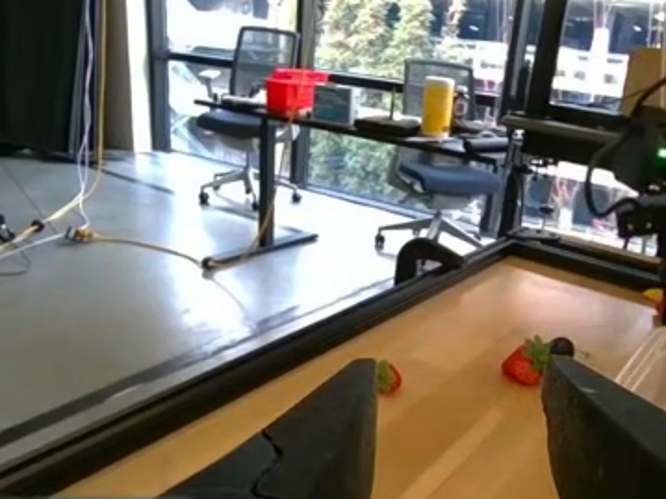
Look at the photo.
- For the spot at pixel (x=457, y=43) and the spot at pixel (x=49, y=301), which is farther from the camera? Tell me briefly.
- The spot at pixel (x=457, y=43) is farther.
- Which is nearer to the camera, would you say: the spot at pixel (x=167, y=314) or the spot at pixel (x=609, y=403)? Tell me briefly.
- The spot at pixel (x=609, y=403) is closest.
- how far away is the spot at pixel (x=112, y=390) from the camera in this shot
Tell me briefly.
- That's 185 cm.
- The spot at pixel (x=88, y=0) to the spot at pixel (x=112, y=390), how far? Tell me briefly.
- It's about 277 cm.
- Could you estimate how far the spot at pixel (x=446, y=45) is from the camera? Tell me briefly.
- 337 cm, roughly.
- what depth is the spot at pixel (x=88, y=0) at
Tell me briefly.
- Estimated at 375 cm.
